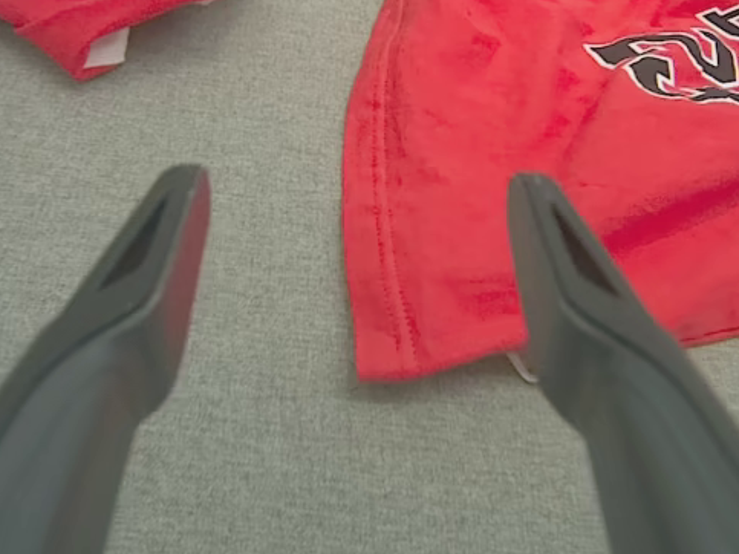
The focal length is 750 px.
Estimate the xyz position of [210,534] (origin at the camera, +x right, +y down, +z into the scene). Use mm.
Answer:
(-42, 68, 210)

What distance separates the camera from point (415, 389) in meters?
0.245

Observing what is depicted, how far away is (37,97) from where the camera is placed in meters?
0.285

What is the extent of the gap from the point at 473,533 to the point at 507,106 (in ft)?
0.586

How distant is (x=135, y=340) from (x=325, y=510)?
15.1 cm

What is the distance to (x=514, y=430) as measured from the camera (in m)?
0.245

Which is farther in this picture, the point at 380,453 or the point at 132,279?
the point at 380,453

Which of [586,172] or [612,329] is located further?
[586,172]

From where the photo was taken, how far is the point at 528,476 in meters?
0.238

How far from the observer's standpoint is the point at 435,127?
0.988 feet

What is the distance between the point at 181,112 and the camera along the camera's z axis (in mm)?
296

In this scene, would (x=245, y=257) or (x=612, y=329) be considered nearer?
(x=612, y=329)

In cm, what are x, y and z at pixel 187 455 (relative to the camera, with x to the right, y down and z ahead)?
(-5.1, 5.0, 21.8)

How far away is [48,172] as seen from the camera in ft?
0.863

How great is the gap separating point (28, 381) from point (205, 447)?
0.154 metres

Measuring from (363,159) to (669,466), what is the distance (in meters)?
0.236

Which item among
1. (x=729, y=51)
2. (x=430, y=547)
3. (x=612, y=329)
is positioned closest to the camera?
(x=612, y=329)

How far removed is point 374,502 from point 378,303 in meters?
0.059

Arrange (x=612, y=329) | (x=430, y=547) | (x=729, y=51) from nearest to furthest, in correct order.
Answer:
(x=612, y=329) < (x=430, y=547) < (x=729, y=51)

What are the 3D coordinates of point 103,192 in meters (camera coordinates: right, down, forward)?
(-0.095, -0.030, 0.262)

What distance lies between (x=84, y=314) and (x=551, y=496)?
0.615 ft

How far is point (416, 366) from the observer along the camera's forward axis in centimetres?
23.0

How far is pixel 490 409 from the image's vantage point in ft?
0.811
